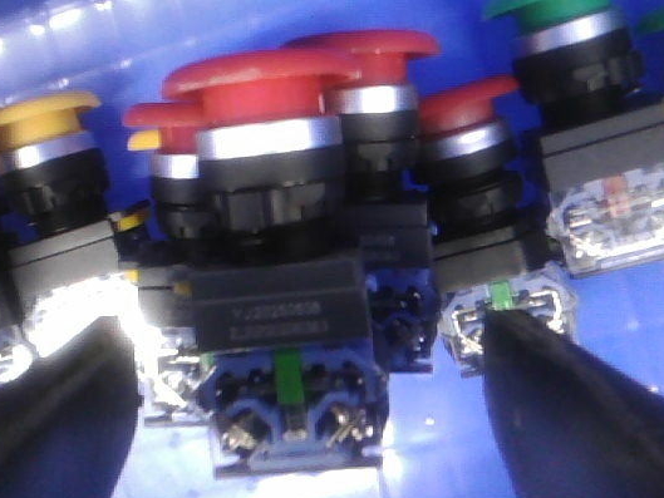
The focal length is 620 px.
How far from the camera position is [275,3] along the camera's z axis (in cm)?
18.0

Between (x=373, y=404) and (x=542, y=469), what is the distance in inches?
1.24

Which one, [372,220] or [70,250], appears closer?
[372,220]

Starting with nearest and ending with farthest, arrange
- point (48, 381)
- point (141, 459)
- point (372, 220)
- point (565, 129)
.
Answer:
point (48, 381) < point (372, 220) < point (565, 129) < point (141, 459)

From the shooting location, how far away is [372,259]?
5.35 inches

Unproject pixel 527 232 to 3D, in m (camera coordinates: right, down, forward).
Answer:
(0.050, -0.004, 0.161)

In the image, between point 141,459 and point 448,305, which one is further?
point 141,459

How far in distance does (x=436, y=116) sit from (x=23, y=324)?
12.7 cm

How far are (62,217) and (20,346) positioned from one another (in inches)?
1.56

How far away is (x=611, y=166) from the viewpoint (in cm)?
15.5

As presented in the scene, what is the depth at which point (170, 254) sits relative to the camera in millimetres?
142

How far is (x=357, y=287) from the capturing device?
109 mm

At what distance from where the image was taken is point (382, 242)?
0.14 meters

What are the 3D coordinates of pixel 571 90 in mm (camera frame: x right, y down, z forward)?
(59, -39, 154)

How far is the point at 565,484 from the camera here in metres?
0.09

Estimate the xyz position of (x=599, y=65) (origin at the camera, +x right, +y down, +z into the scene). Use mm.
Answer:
(64, -44, 150)

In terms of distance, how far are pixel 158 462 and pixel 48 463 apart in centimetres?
14.1

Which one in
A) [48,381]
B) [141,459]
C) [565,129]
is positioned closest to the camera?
[48,381]

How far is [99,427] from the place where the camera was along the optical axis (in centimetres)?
9.1

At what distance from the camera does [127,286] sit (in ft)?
0.56

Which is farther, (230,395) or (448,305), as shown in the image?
(448,305)

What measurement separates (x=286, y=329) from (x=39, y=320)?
98 mm

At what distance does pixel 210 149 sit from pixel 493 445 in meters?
0.14
